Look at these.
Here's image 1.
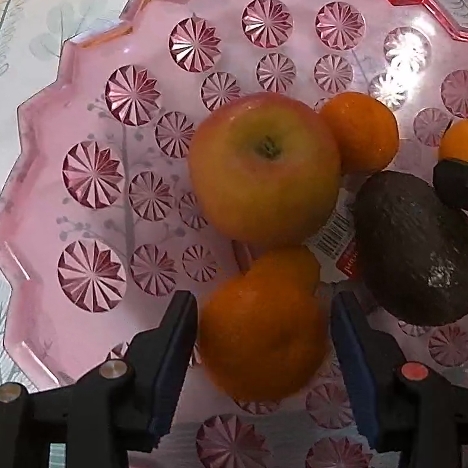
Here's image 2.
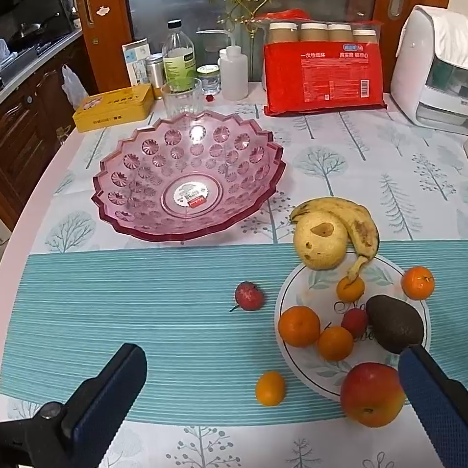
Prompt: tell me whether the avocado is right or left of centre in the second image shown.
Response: right

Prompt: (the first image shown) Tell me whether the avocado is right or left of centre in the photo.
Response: right

